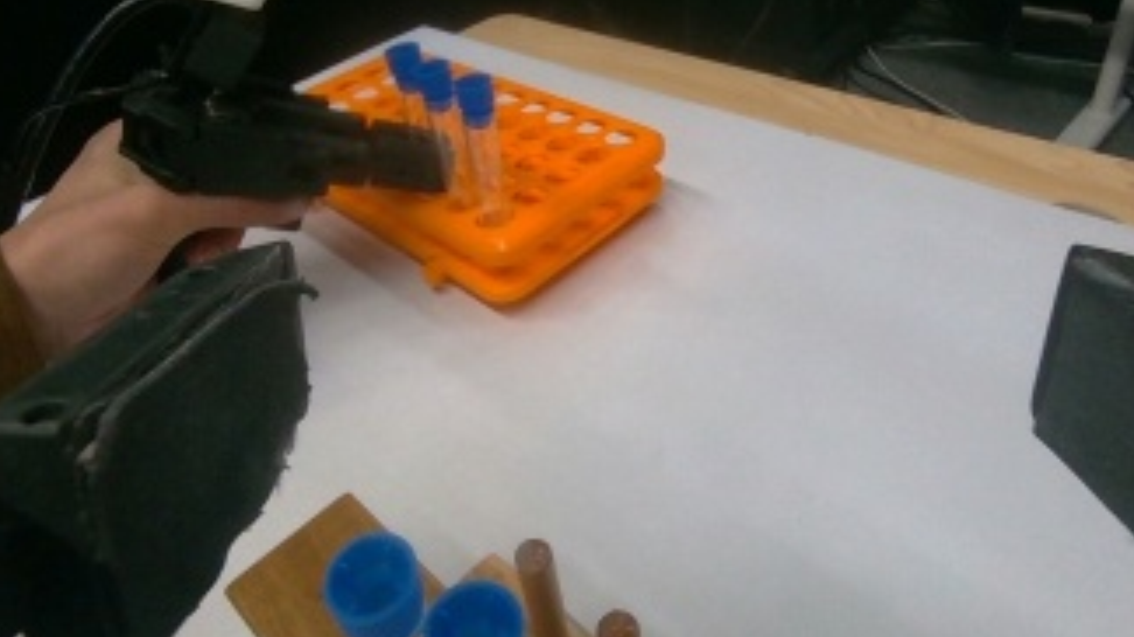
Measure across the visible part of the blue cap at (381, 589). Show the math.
True size ≈ 1.6 cm
Endpoints: (327, 589), (421, 589)
Apparent size = 421 - 327 = 94 px
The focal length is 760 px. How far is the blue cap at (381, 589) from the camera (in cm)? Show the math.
Distance = focal length * true size / apparent size = 760 * 1.6 / 94 = 12.9 cm
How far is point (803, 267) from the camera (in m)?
0.373
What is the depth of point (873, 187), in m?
0.420
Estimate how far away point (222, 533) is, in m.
0.072
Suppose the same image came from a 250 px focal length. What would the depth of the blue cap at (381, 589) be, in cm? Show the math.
Distance = focal length * true size / apparent size = 250 * 1.6 / 94 = 4.3 cm
